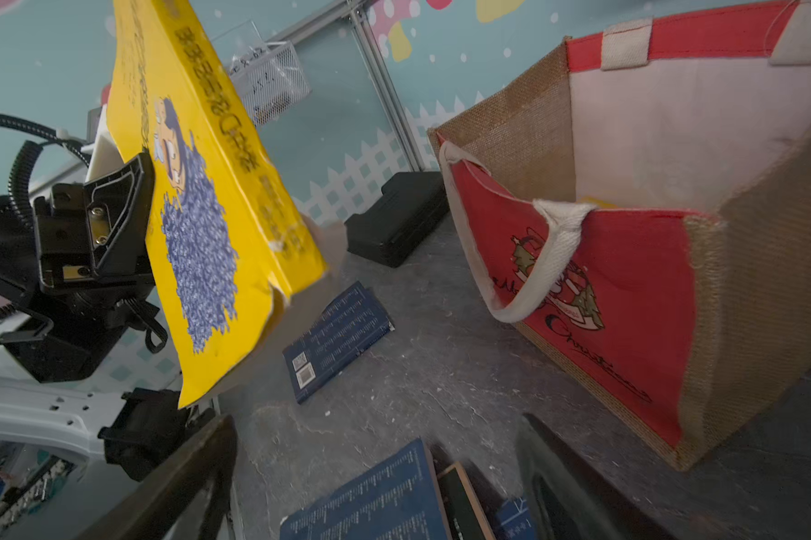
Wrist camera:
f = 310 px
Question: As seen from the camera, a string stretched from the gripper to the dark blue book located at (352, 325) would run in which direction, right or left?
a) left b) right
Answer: a)

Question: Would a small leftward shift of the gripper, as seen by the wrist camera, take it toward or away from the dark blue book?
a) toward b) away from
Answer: a)

